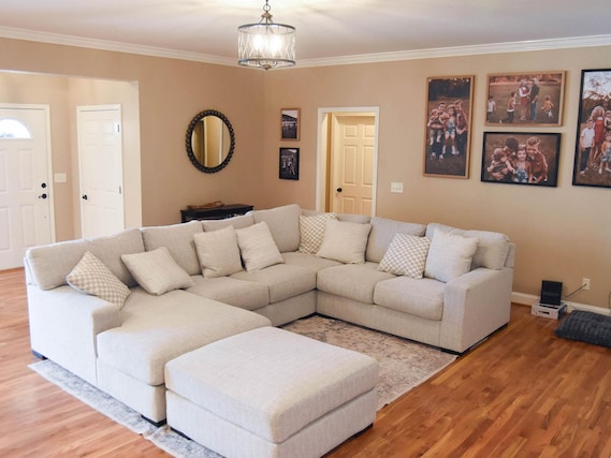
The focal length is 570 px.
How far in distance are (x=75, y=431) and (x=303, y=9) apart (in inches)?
127

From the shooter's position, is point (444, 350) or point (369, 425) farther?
point (444, 350)

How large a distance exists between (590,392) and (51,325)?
12.4 feet

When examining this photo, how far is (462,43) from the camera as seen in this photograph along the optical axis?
18.5 feet

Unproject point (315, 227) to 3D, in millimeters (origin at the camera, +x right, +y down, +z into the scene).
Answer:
(99, -11, 5841)

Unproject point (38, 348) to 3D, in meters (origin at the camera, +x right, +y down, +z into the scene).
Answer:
(-1.99, 0.89, 4.23)

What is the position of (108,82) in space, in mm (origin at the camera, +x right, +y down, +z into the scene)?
(-2335, -1748, 6742)

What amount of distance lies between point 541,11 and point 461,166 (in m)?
2.18

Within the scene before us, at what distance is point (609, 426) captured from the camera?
346 cm

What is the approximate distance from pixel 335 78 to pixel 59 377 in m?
4.66

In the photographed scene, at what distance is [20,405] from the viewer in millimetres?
3555

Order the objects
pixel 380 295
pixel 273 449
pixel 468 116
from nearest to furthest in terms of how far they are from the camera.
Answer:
pixel 273 449
pixel 380 295
pixel 468 116

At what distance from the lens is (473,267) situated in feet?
16.3

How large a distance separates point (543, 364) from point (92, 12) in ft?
14.4

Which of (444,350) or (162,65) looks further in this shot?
(162,65)

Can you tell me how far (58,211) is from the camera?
737 centimetres

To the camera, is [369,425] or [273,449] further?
[369,425]

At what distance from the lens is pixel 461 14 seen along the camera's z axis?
14.0 feet

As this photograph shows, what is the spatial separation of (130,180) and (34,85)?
1.84 m

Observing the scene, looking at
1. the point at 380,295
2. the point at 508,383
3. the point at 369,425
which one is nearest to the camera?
the point at 369,425

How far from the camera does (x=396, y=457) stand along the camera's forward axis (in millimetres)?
3079

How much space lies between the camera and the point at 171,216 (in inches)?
266

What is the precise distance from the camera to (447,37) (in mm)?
5293
